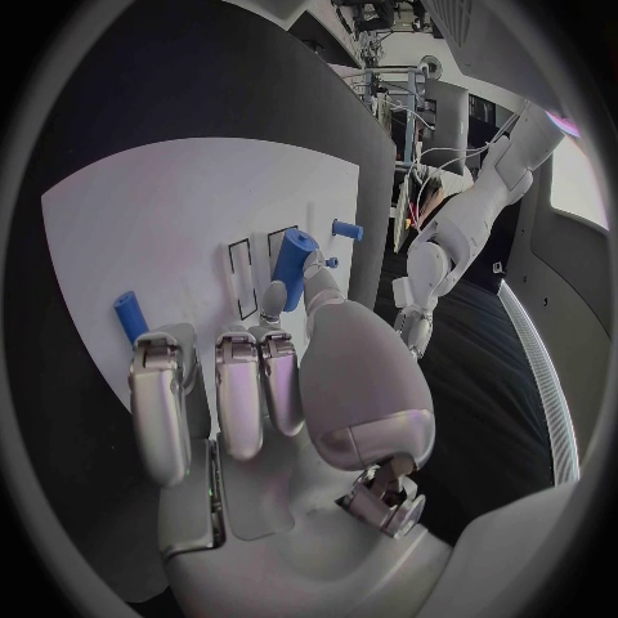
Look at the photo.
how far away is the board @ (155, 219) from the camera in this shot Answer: about 8 cm
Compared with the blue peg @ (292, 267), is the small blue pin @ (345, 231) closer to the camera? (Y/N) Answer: N
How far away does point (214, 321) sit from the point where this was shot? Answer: about 14 cm
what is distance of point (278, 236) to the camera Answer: about 17 cm
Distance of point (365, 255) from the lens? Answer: about 44 cm
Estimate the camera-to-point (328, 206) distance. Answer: about 23 cm
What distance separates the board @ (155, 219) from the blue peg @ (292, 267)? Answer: about 11 cm
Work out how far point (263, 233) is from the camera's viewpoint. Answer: about 15 cm
